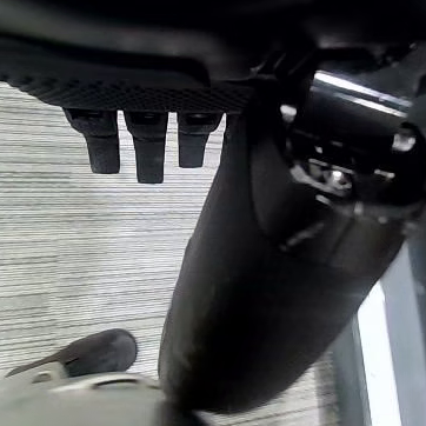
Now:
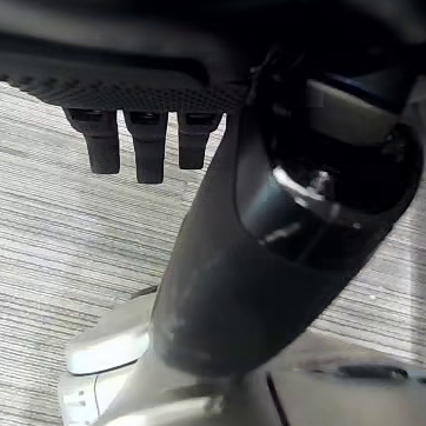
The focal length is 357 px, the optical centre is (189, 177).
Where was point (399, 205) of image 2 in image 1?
on the gripper
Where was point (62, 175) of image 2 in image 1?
out of view
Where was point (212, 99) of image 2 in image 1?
on the gripper
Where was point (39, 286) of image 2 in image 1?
out of view
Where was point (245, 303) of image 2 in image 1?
on the gripper
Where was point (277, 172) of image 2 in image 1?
moved
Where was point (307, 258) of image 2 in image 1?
on the gripper
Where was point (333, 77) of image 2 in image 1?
on the gripper
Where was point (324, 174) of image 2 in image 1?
on the gripper
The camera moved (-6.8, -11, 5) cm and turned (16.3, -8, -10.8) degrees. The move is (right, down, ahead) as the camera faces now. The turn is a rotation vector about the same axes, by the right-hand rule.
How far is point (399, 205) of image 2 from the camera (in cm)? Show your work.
Same point in image 1: it moves with the camera, so can't triangulate
Depth ≈ 6.3 cm
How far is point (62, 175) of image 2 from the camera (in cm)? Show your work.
Same point in image 1: out of view, so can't triangulate
Depth ≈ 59.8 cm
